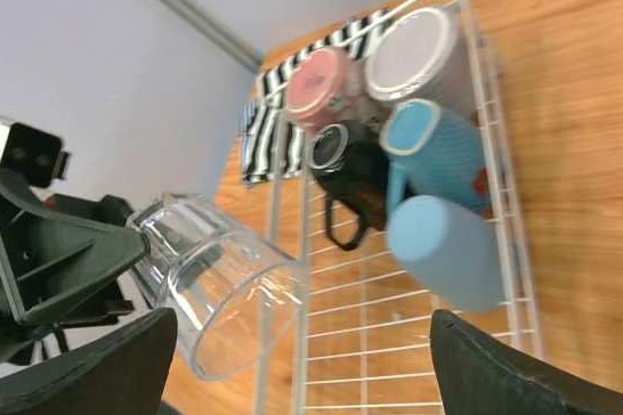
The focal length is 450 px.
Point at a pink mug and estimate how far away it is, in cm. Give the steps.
Location: (325, 91)
Edge pixels: (306, 131), (363, 75)
Span in pixels = sqrt((363 - 306)^2 + (131 - 75)^2) = 80 px
Actual span: about 8.0 cm
Distance = focal length * actual span / span in pixels = 450 * 8.0 / 80 = 45.0 cm
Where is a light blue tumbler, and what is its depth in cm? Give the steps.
Location: (442, 242)
Edge pixels: (426, 286), (477, 214)
Span in pixels = sqrt((477 - 426)^2 + (286 - 214)^2) = 88 px
Actual span: about 6.6 cm
Distance = focal length * actual span / span in pixels = 450 * 6.6 / 88 = 33.8 cm
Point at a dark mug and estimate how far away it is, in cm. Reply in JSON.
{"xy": [348, 162], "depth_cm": 40.0}
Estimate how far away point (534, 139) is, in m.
0.448
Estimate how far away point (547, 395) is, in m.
0.078
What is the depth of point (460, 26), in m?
0.401
